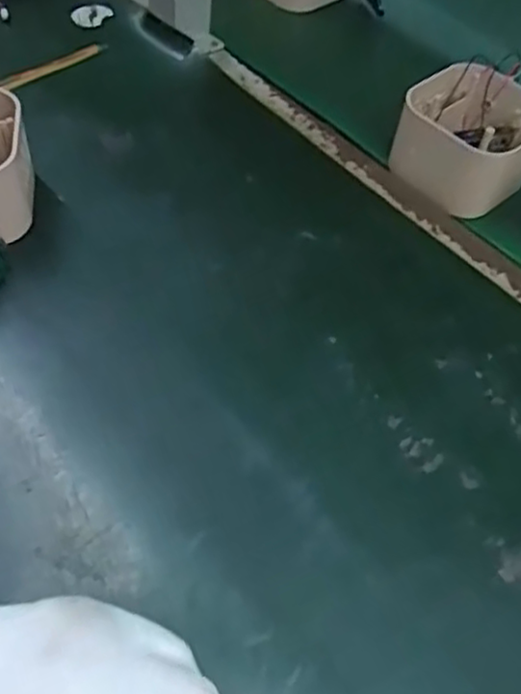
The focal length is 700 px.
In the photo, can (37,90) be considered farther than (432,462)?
Yes

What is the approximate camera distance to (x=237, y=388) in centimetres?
39.8

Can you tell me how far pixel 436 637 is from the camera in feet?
1.077

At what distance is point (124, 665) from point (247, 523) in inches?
4.81

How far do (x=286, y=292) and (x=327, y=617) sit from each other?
196 millimetres

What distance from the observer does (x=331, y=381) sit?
40.9 cm

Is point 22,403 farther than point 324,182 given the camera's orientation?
No

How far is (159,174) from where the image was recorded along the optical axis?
495mm

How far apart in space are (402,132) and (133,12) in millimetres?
273

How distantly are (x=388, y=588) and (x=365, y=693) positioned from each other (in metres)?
0.048

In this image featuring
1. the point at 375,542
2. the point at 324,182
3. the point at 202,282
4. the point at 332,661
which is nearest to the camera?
the point at 332,661

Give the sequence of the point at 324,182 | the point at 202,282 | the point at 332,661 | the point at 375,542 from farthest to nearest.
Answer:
1. the point at 324,182
2. the point at 202,282
3. the point at 375,542
4. the point at 332,661

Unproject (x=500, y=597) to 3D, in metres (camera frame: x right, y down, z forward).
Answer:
(0.114, 0.120, 0.342)

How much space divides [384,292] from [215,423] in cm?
14.6

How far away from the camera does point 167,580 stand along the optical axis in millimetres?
336

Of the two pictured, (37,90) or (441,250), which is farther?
(37,90)

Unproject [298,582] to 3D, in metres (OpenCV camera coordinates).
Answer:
(0.018, 0.112, 0.338)

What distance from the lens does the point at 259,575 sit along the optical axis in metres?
0.340

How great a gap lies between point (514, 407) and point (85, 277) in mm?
266

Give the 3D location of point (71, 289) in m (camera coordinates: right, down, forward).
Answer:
(-0.116, -0.036, 0.429)

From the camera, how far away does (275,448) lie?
0.380 metres

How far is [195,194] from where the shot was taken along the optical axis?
48.7cm

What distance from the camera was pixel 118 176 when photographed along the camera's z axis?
496 mm
